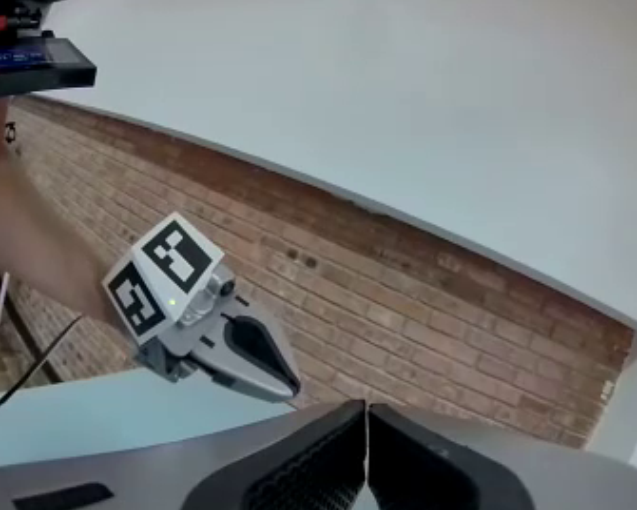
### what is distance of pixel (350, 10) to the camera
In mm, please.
893

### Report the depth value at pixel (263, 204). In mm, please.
990

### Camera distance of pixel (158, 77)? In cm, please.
113.4

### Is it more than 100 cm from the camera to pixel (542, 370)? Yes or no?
No

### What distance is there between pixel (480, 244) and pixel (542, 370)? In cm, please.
44.2

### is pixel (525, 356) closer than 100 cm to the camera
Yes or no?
Yes

